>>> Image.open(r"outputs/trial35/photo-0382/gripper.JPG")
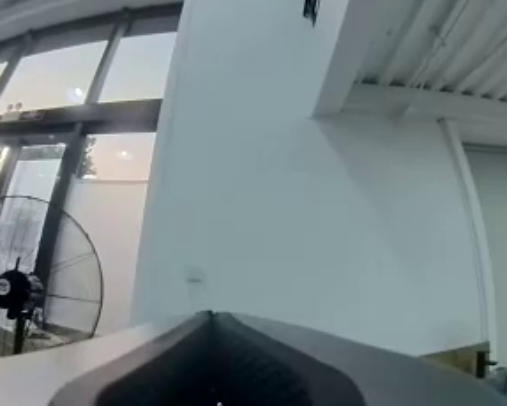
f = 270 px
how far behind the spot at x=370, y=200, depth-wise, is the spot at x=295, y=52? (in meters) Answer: Taking the spot at x=370, y=200 as the reference, the spot at x=295, y=52 is farther away by 0.45 metres.
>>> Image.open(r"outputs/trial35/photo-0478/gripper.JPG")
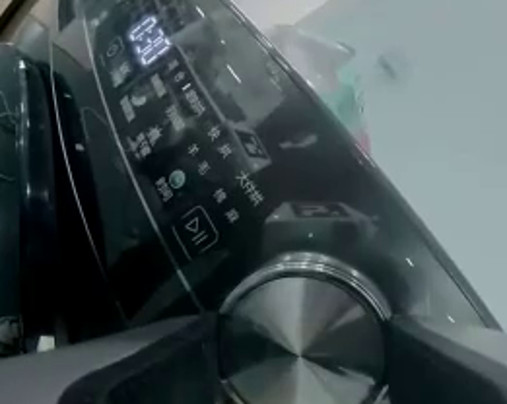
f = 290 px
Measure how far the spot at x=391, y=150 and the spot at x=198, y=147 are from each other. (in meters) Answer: Straight-line distance, the spot at x=391, y=150 to the spot at x=198, y=147: 0.89 metres.
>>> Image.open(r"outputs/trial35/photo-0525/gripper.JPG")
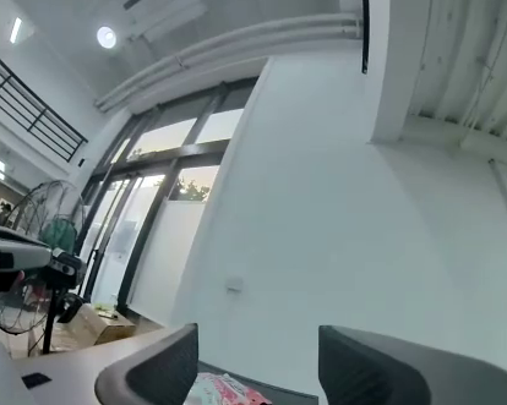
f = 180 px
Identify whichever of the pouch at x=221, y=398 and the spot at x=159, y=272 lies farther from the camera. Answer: Between the spot at x=159, y=272 and the pouch at x=221, y=398, the one that lies farther from the camera is the spot at x=159, y=272.
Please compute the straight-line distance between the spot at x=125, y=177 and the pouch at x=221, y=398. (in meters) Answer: Measured point to point, the spot at x=125, y=177 and the pouch at x=221, y=398 are 3.40 metres apart.
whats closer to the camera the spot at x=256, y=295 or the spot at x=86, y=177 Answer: Between the spot at x=256, y=295 and the spot at x=86, y=177, the one that comes first in depth is the spot at x=256, y=295.
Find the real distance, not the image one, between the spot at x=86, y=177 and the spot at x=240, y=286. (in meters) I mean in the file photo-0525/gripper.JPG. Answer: The spot at x=86, y=177 and the spot at x=240, y=286 are 4.58 metres apart.
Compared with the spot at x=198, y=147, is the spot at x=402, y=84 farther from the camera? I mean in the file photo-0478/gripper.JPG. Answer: yes
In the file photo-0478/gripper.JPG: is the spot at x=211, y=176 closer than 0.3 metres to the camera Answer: yes
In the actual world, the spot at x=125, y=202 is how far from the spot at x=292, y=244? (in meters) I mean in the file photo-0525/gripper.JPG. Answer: The 3D distance between the spot at x=125, y=202 and the spot at x=292, y=244 comes to 2.57 metres.
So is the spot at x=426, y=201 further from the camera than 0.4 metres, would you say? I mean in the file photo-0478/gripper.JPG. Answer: yes
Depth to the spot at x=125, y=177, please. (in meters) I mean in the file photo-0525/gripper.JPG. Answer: The image puts the spot at x=125, y=177 at a depth of 2.80 metres.
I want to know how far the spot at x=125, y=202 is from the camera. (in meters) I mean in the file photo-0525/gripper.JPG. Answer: From where the picture was taken, the spot at x=125, y=202 is about 2.47 metres away.
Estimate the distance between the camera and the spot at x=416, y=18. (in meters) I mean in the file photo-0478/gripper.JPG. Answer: Relative to the camera, the spot at x=416, y=18 sits at a depth of 0.87 metres.
